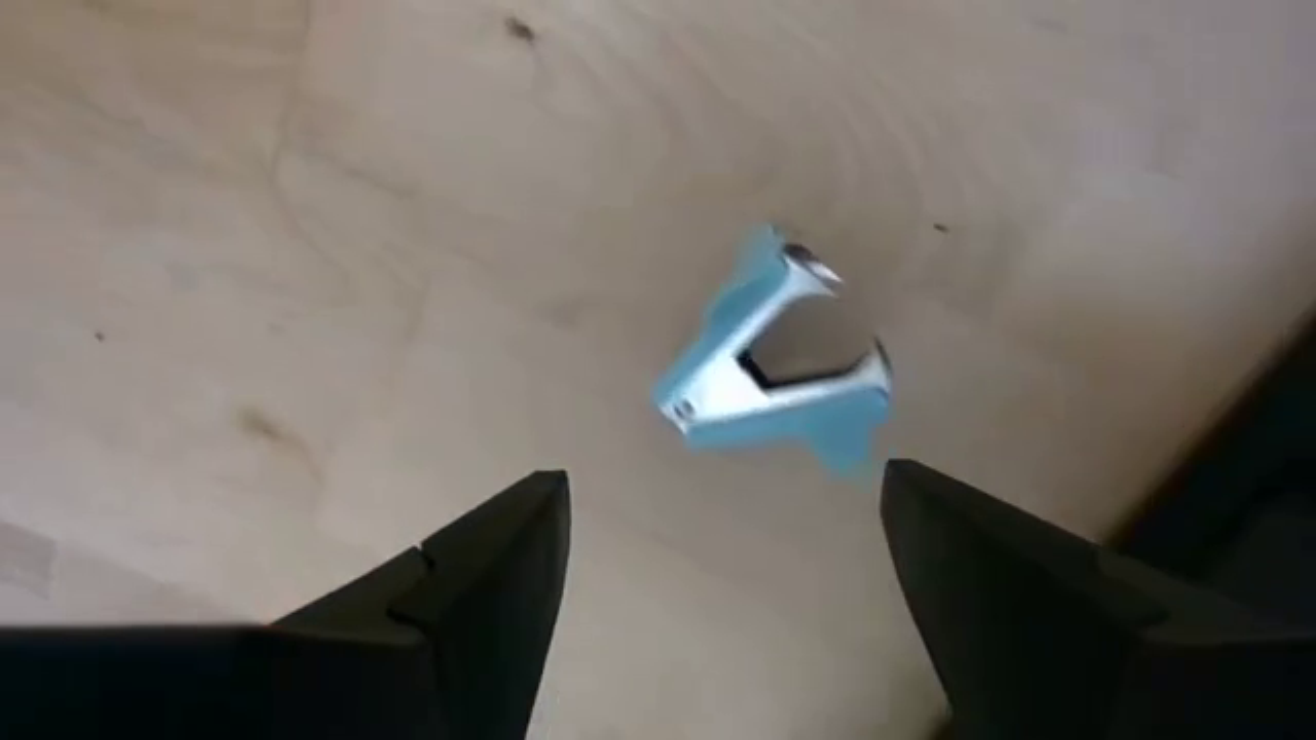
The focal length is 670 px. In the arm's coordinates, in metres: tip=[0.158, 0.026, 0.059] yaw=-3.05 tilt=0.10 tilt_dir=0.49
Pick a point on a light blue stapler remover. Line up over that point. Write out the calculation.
Light blue stapler remover: pixel (733, 410)
Going straight down, the gripper lands at: (727, 375)
Offset right in the picture ≈ 0.002 m
Offset up in the picture ≈ -0.008 m
Picture right, in the arm's axes = (cos(yaw), sin(yaw)) = (cos(-3.05), sin(-3.05)) = (-0.996, -0.091)
Picture up, in the arm's axes = (-sin(yaw), cos(yaw)) = (0.091, -0.996)
Move = offset right · picture right + offset up · picture up = 0.002 · (-0.996, -0.091) + (-0.008) · (0.091, -0.996) = (-0.003, 0.008) m
New position = tip + move = (0.158, 0.026) + (-0.003, 0.008) = (0.155, 0.034) m
Length of the move = √((-0.003)² + 0.008²) = 0.009 m
Lined up before moving (within 0.02 m)? 0.009 < 0.02, so yes
